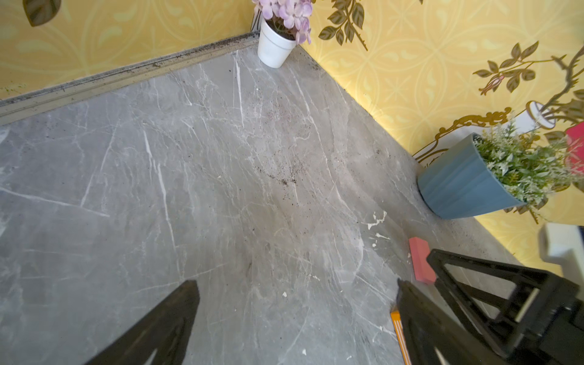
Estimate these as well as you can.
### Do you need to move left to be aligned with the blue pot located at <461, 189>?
No

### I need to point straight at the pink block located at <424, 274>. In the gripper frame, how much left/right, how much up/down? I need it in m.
The sideways and vertical offset from the gripper's axis to the pink block located at <424, 274> is 0.197 metres right and 0.174 metres down.

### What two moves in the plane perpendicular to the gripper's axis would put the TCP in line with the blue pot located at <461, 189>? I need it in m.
The in-plane displacement from the gripper axis to the blue pot located at <461, 189> amounts to 0.293 metres right and 0.092 metres down.

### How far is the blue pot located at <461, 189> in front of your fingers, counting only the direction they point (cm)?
That'd be 24.6 centimetres.

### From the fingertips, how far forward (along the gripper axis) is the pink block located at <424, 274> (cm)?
Something like 14.9 centimetres.

